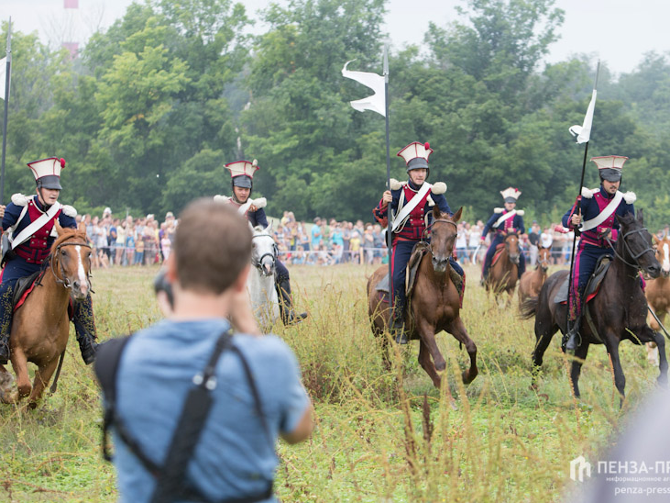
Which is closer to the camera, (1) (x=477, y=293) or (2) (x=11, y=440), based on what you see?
(2) (x=11, y=440)

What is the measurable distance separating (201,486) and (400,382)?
6425mm

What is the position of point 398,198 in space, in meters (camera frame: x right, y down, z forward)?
(0.72, -0.60, 20.82)

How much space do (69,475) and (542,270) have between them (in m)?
19.3

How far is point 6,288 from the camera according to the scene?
16974 millimetres

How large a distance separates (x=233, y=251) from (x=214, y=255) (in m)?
0.06

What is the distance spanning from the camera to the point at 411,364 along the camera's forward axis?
21.2m

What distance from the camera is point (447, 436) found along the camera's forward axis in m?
9.86

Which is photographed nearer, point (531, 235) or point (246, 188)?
point (246, 188)

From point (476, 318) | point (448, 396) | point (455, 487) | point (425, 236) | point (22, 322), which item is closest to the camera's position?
point (455, 487)

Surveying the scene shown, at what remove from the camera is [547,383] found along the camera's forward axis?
20797 mm

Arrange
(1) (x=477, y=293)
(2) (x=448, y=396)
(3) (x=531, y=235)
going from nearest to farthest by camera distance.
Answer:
(2) (x=448, y=396) < (1) (x=477, y=293) < (3) (x=531, y=235)

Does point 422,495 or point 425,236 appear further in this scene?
point 425,236

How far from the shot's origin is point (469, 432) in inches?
368

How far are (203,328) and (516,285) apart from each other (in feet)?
98.7

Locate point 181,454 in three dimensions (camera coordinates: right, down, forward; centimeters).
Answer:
(-40, 52, 473)

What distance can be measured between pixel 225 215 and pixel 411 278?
14759mm

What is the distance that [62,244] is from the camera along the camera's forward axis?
52.0 feet

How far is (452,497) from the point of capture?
8.29m

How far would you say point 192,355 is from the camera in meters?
4.81

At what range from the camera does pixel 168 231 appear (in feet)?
179

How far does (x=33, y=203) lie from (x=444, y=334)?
33.0 ft

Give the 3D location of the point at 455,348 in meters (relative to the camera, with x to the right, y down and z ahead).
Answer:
(1.58, 1.26, 23.97)
